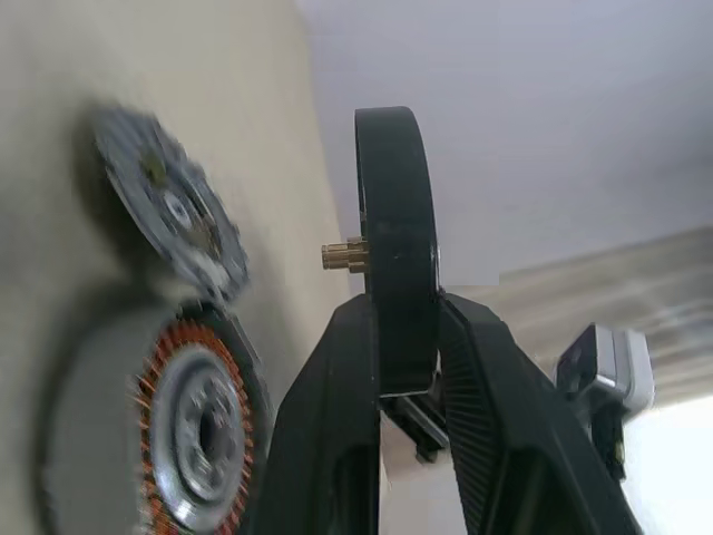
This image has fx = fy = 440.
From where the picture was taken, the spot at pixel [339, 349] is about 0.072 metres away.
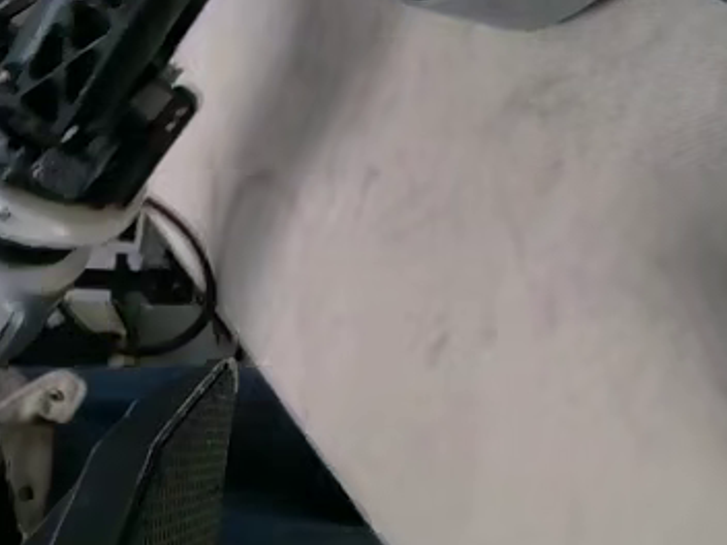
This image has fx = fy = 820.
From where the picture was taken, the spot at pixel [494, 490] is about 0.164 metres away.
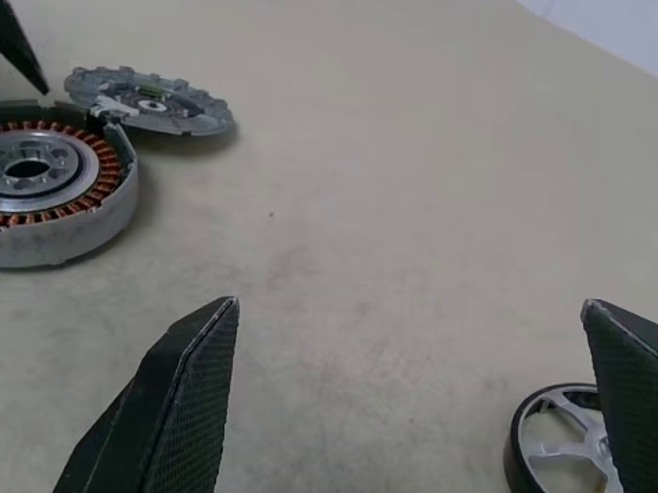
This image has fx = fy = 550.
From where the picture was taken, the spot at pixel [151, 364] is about 0.080 metres away.
